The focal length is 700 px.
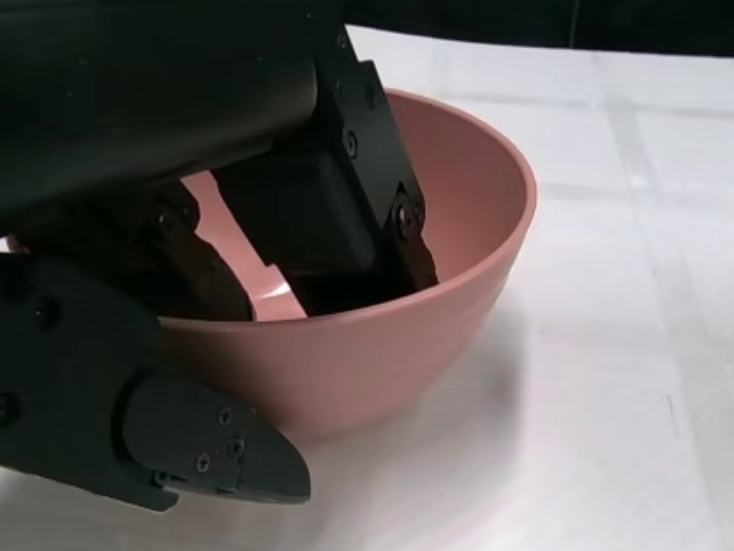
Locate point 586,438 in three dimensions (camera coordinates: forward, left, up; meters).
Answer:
(0.181, -0.056, -0.042)

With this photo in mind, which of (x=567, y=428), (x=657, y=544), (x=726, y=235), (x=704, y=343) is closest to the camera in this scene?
(x=657, y=544)

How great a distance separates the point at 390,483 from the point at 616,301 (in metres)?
0.11

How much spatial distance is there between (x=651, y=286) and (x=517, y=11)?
20.92 inches

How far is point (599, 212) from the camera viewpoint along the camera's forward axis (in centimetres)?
27.8

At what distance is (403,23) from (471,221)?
0.57 m

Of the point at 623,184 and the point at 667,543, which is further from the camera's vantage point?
the point at 623,184

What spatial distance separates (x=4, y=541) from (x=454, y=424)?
11.1cm

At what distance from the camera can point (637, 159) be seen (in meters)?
0.32

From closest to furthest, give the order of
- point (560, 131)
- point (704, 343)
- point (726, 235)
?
point (704, 343) < point (726, 235) < point (560, 131)

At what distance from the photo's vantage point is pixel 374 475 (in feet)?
0.56

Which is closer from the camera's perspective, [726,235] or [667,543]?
[667,543]

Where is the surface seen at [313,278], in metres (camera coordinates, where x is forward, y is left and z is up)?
(0.135, 0.010, -0.001)

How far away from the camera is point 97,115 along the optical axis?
6.4 cm

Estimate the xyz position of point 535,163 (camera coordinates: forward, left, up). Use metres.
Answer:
(0.311, -0.073, 0.049)

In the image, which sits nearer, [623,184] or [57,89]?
[57,89]

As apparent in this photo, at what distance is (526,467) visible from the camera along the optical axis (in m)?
0.17

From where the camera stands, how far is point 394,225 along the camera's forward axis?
12.9cm

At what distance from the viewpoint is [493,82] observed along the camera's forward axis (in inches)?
15.31

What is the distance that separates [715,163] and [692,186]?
0.03m

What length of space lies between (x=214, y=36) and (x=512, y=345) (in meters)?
0.15

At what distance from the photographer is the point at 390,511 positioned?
0.528 feet

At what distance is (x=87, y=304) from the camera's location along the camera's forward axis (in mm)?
90
